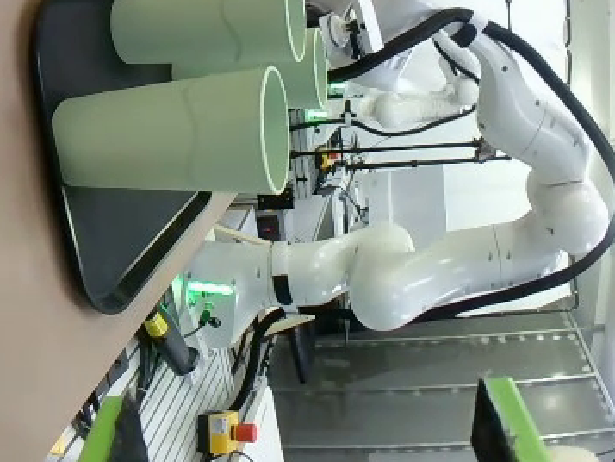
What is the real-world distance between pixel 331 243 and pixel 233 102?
687 mm

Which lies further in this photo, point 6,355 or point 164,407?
point 164,407

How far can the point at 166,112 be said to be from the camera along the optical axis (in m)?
0.38

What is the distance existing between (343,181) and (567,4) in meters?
2.12

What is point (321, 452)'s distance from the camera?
397.6 centimetres

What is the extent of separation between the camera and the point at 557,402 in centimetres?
404.7

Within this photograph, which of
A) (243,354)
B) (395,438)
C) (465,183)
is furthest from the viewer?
(395,438)

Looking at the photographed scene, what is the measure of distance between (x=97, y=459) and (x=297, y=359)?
4.29 meters

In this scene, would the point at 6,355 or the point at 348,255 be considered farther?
the point at 348,255

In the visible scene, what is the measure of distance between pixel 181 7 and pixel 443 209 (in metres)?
2.40

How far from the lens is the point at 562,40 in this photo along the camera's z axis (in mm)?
3855

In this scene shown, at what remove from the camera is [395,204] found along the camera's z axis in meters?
2.86

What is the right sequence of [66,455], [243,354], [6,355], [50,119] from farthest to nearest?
[243,354] > [66,455] > [50,119] > [6,355]

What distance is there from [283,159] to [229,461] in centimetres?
84.5

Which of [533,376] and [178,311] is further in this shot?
[533,376]

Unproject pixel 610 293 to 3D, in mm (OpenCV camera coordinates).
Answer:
(2181, 484, 4127)

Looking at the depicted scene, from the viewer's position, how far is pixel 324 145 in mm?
2760

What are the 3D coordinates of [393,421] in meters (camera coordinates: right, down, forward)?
(0.589, 1.326, 4.163)

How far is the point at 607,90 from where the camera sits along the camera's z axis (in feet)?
12.91

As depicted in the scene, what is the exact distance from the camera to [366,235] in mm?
1024

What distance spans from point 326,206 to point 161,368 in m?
2.11

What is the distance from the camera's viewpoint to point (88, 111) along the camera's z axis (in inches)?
15.85

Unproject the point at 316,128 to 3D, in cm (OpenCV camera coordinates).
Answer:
(3.7, -44.6, 269.1)
